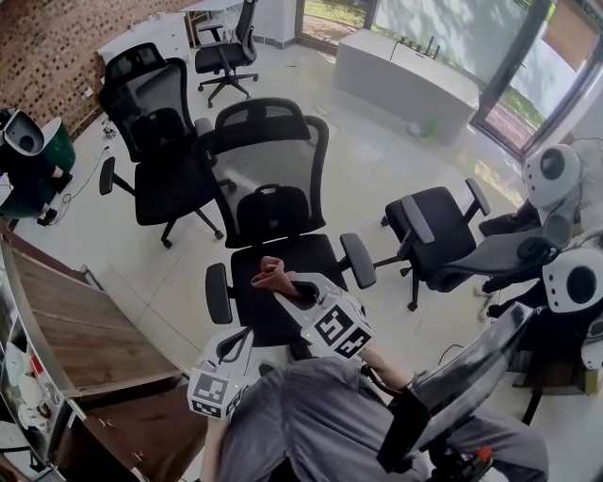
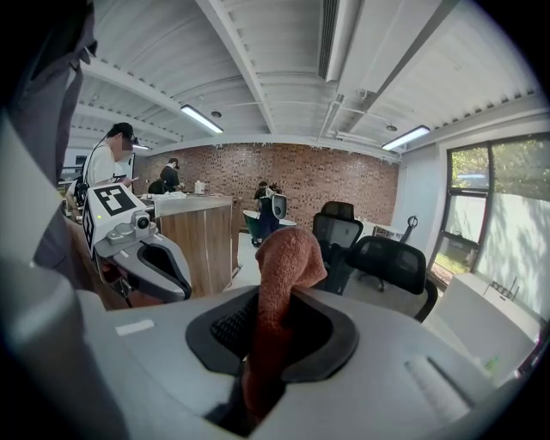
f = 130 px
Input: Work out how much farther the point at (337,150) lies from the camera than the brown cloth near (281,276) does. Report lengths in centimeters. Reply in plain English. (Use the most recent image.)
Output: It's 276 cm farther away.
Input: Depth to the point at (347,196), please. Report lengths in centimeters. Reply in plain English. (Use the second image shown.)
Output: 301 cm or so.
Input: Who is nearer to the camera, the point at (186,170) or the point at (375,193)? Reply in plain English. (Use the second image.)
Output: Going with the point at (375,193).
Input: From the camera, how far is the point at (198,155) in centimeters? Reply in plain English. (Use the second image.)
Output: Roughly 330 cm from the viewpoint.
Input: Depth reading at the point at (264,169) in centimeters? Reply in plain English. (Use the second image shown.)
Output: Around 316 cm.
